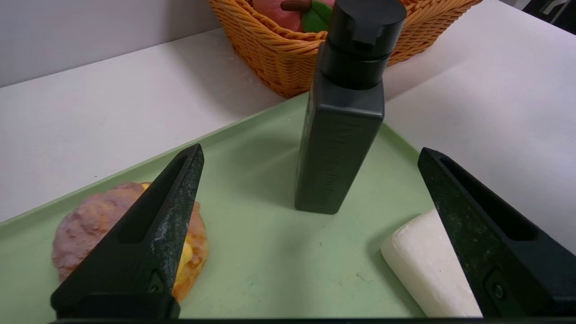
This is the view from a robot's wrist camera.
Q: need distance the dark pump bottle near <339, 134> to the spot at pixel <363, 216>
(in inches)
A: About 3.7 inches.
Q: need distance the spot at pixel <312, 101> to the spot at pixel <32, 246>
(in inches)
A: About 7.9 inches.
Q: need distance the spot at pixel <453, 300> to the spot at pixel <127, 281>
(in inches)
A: About 6.5 inches.
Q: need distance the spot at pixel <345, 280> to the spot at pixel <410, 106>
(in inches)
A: About 7.8 inches.
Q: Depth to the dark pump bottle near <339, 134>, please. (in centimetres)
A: About 14.6 centimetres.
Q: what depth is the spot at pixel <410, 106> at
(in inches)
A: About 11.9 inches.
